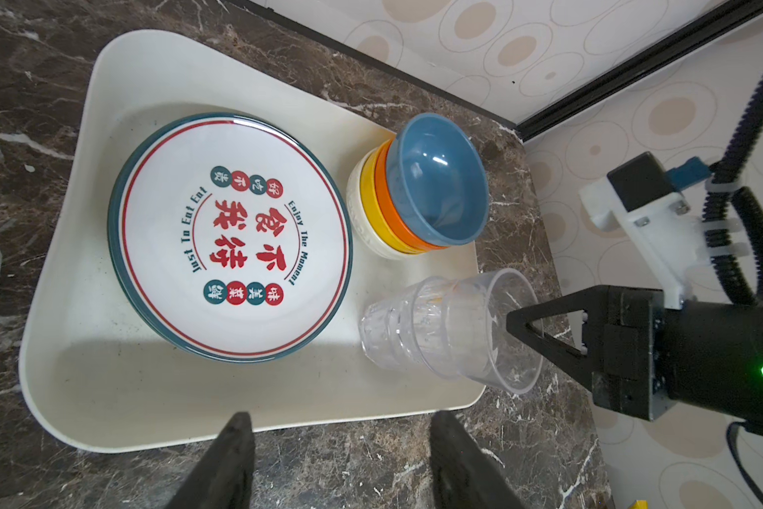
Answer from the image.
Question: The direction from the shallow white rectangular bin at (118,392) to the white plate at (231,245) in the image: down or up?
Answer: Up.

Question: Is the white plate at (231,245) under 500 mm across?
Answer: Yes.

